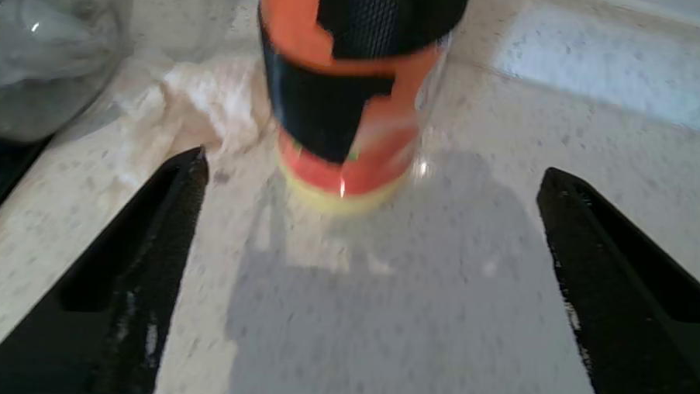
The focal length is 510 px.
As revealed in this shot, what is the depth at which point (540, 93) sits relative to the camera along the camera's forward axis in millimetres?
246

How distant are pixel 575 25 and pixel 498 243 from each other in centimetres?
11.3

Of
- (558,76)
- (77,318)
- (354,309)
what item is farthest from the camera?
(558,76)

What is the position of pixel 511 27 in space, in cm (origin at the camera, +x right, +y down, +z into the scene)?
(7.7, -8.1, 24.3)

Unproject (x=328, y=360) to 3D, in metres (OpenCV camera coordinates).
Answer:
(-0.008, 0.057, 0.177)

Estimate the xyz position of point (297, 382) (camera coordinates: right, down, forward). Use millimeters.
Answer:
(-18, 64, 173)

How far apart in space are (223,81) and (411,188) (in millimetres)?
91

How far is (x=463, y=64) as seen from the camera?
25.0 centimetres

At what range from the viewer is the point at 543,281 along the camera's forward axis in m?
0.199

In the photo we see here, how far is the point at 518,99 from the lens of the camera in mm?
242

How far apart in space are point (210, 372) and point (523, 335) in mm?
113

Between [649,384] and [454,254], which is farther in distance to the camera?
[454,254]

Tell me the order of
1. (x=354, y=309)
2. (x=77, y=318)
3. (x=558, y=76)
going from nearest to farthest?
(x=77, y=318), (x=354, y=309), (x=558, y=76)

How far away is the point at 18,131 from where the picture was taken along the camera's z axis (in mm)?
190

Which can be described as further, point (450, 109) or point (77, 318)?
point (450, 109)

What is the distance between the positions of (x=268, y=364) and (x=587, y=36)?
203mm

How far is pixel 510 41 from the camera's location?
24.6 centimetres

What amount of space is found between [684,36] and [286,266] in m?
0.201

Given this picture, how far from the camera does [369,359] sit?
17.9 centimetres

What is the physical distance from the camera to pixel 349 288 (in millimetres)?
190

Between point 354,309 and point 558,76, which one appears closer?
point 354,309

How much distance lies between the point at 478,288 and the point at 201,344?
0.105 m

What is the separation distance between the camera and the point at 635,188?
0.224 metres
